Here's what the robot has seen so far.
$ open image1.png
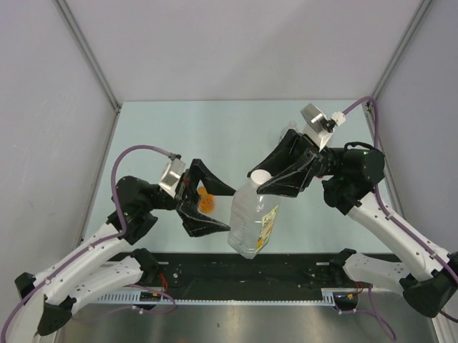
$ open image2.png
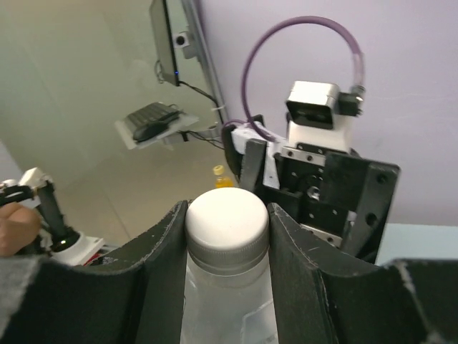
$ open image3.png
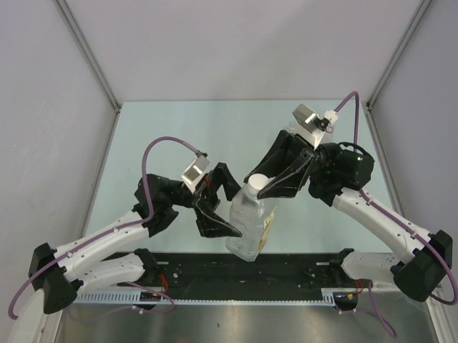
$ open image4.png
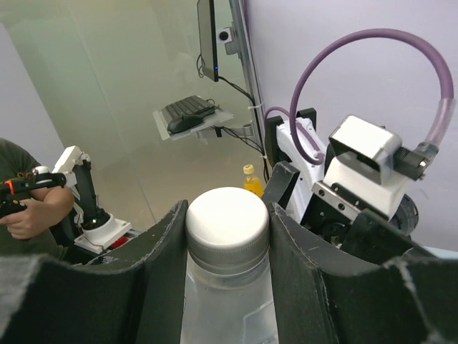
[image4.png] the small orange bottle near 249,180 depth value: 82 cm
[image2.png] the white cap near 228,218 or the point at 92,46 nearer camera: The white cap near 228,218
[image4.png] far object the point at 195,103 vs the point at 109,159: The point at 109,159
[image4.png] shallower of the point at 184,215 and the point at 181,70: The point at 184,215
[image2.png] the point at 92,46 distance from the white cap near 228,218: 135 cm
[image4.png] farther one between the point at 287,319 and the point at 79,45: The point at 79,45
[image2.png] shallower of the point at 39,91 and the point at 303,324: The point at 303,324
